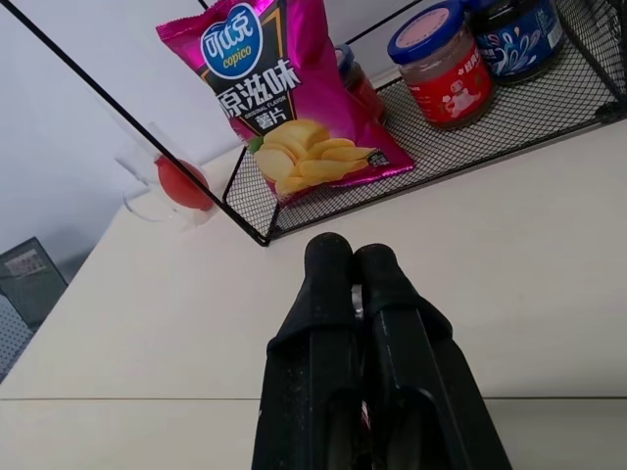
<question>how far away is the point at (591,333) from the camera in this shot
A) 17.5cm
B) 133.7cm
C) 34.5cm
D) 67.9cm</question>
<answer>A) 17.5cm</answer>
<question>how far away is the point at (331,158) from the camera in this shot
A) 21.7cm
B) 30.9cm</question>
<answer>B) 30.9cm</answer>
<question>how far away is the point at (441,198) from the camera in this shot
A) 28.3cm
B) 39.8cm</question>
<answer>A) 28.3cm</answer>
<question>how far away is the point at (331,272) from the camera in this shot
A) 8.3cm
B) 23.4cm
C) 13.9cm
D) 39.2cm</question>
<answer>A) 8.3cm</answer>
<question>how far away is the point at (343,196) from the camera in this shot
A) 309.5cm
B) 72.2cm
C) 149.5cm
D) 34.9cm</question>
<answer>D) 34.9cm</answer>
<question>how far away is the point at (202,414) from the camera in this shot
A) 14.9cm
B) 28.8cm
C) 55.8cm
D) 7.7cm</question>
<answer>B) 28.8cm</answer>
